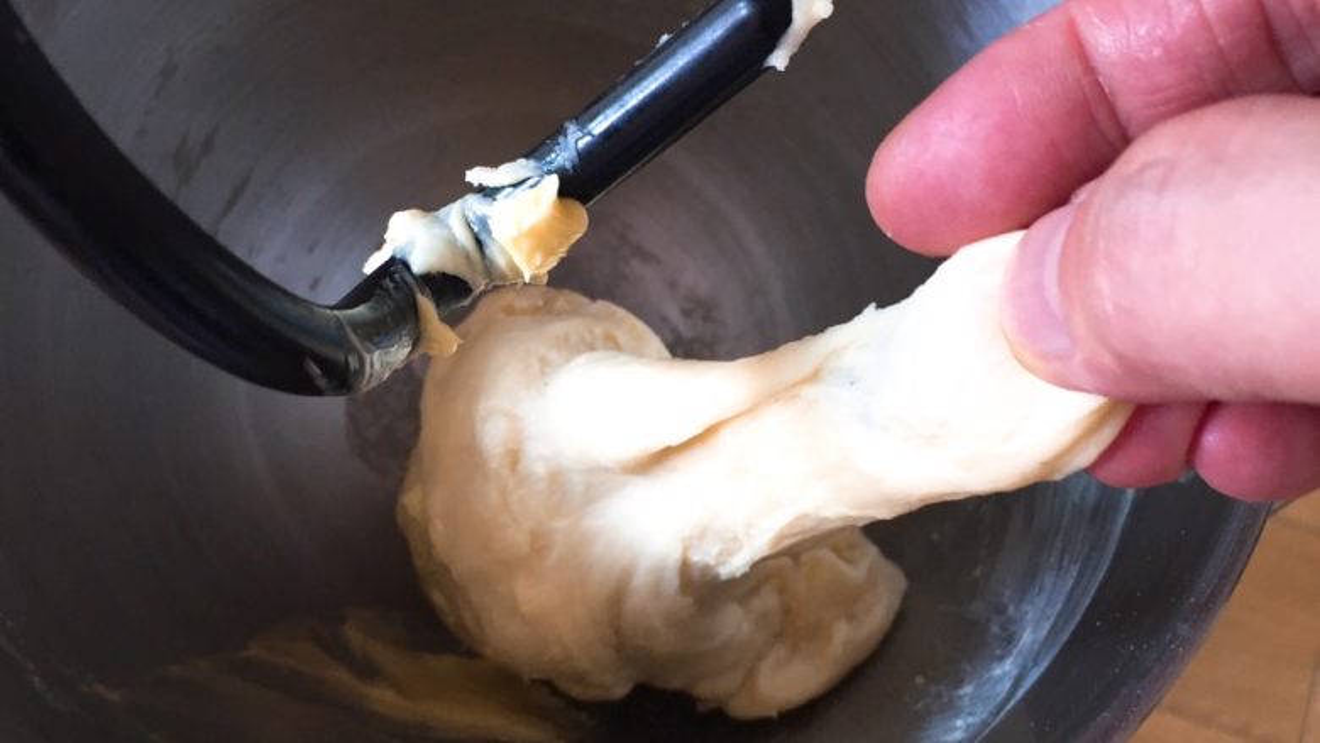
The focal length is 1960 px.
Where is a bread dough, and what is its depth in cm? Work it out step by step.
Pixel: (715, 484)
Endpoints: (410, 545), (1126, 408)
Span in pixels = sqrt((1126 - 410)^2 + (545 - 408)^2) = 729 px
Real span: about 13.0 cm
Depth = focal length * real span / span in pixels = 1960 * 13.0 / 729 = 35.0 cm
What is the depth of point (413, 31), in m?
0.395
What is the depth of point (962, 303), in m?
0.290
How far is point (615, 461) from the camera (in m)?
0.347
